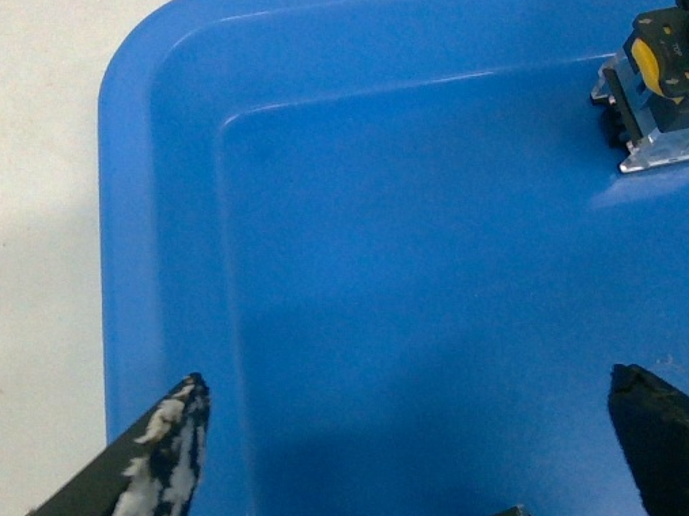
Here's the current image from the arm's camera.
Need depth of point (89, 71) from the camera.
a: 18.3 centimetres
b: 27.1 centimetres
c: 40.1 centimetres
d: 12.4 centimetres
a
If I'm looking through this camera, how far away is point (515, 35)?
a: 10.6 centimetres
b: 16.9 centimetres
b
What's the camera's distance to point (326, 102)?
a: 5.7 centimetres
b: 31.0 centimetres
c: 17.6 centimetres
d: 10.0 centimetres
c
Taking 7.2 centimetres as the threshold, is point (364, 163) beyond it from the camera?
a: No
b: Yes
b
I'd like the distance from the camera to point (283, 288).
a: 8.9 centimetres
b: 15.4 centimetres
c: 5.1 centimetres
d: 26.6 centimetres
b
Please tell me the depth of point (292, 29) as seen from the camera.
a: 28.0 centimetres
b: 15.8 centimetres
b
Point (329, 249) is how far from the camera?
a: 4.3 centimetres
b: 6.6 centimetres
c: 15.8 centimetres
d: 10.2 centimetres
c
